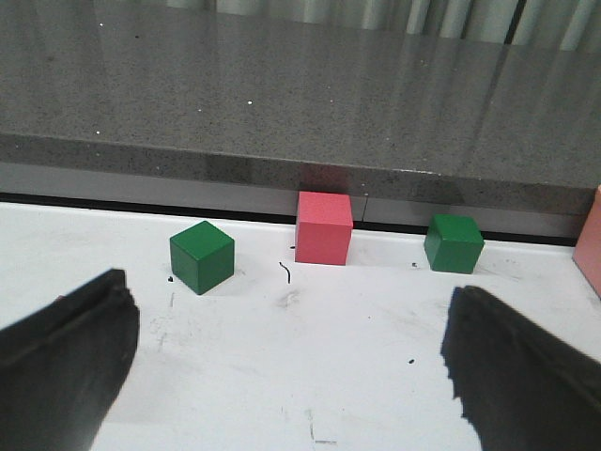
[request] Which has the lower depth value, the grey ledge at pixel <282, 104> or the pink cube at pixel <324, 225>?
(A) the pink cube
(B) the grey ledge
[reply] (A)
